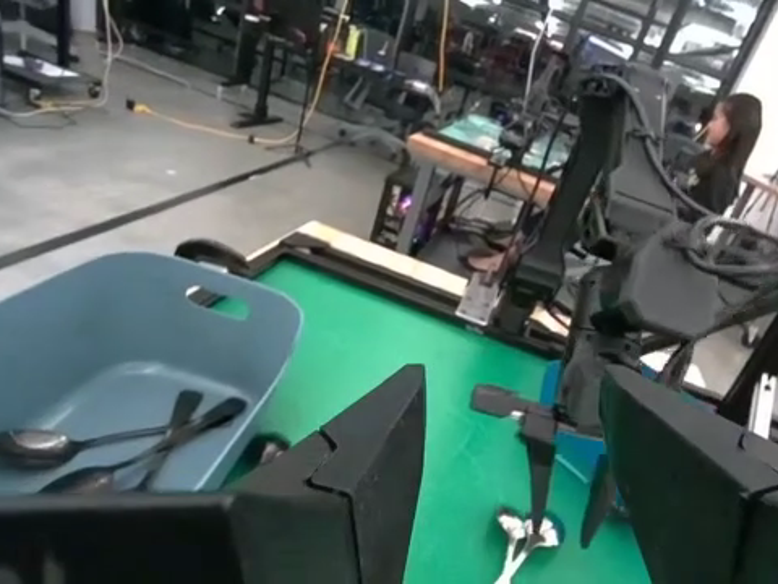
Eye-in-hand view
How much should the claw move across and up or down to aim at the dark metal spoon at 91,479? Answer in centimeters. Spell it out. Twenty-eight centimetres left, nineteen centimetres down
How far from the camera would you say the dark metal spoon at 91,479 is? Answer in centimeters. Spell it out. Thirty-seven centimetres
